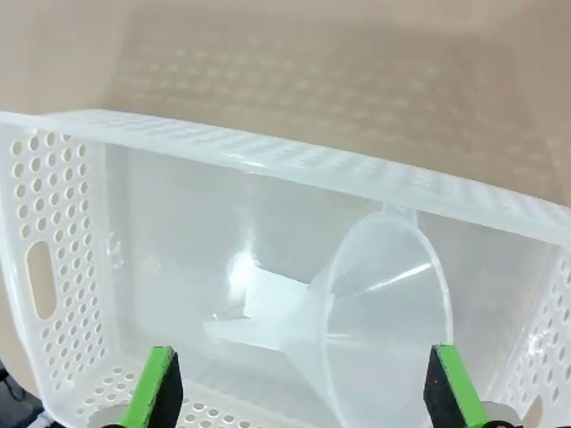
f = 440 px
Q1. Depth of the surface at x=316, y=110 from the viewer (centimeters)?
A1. 20.6 centimeters

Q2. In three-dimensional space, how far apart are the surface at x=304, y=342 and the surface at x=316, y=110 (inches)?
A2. 5.2 inches

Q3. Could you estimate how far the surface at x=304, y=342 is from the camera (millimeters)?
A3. 250 millimeters

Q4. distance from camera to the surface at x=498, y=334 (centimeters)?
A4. 20.6 centimeters

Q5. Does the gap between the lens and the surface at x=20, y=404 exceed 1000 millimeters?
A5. yes

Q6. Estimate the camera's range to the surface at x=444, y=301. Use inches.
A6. 8.3 inches

